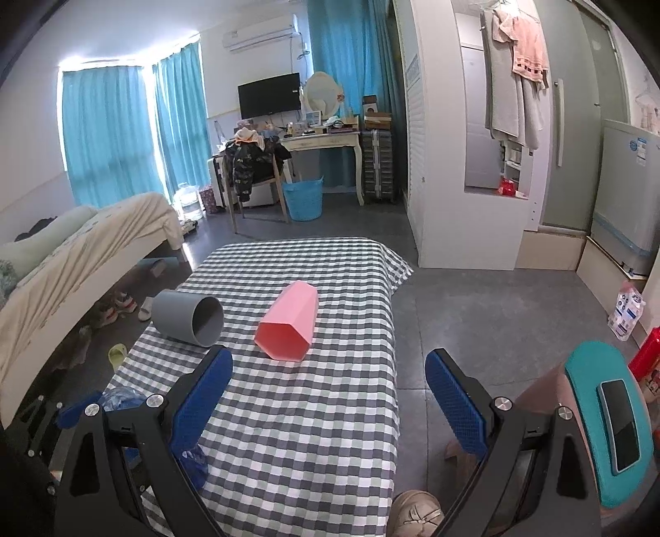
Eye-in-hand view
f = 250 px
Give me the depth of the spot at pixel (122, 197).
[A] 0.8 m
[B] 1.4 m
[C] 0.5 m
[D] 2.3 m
[D] 2.3 m
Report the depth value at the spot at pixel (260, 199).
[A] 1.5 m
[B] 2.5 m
[B] 2.5 m
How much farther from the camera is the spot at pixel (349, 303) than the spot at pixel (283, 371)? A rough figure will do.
0.1 m
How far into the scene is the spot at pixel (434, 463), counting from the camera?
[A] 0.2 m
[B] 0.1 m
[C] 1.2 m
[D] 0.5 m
[D] 0.5 m
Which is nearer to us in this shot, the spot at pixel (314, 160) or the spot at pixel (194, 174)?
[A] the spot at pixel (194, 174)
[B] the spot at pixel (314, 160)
[B] the spot at pixel (314, 160)
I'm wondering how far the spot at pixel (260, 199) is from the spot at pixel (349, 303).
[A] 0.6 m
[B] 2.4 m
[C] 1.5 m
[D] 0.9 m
[B] 2.4 m
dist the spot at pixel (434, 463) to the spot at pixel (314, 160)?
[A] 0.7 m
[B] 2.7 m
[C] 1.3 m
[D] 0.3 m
[B] 2.7 m
